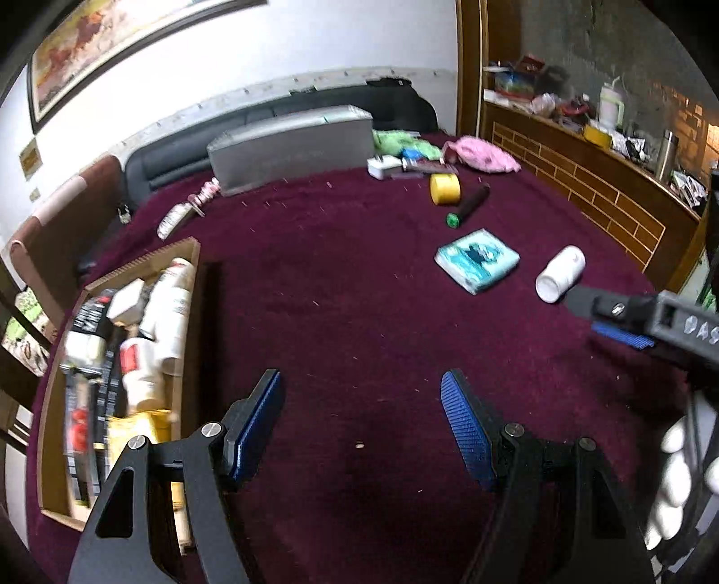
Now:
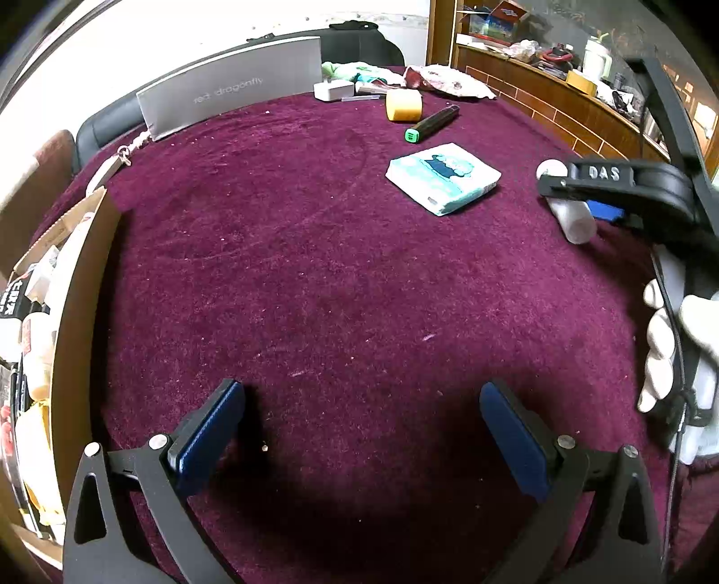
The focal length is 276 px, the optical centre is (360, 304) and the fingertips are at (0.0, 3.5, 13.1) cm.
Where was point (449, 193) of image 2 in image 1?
[481, 277]
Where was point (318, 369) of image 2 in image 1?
[389, 403]
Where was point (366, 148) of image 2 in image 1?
[417, 231]
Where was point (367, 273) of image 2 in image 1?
[422, 337]
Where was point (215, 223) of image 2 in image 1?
[305, 288]
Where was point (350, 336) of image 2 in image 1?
[410, 381]
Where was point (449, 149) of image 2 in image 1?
[481, 236]
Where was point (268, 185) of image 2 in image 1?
[344, 260]
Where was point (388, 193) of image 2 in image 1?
[436, 275]
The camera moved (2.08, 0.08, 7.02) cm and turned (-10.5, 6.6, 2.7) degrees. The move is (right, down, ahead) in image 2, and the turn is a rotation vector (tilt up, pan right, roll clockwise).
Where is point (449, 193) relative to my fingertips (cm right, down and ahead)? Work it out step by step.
Same point in image 1: (481, 277)
Lens distortion: too large to triangulate
Estimated depth ~ 15.8 cm
Right of the camera ~ 5.6 cm
Down from the camera ~ -7.0 cm
Offset = (right, down, depth) - fingertips = (5.6, -7.0, 15.8) - (0.0, 3.5, 13.1) = (5.6, -10.5, 2.7) cm
Between the fingers? no
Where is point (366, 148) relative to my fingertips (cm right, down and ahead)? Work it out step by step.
Same point in image 1: (417, 231)
Lens distortion: too large to triangulate
Estimated depth ~ 21.8 cm
Right of the camera ~ 0.5 cm
Down from the camera ~ -14.0 cm
Offset = (right, down, depth) - fingertips = (0.5, -14.0, 21.8) - (0.0, 3.5, 13.1) = (0.5, -17.5, 8.7) cm
Between the fingers? no
